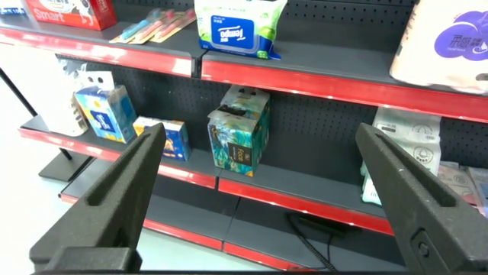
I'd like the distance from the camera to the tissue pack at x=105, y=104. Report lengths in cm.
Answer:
74 cm
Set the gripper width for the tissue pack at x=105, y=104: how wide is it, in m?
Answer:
0.15 m
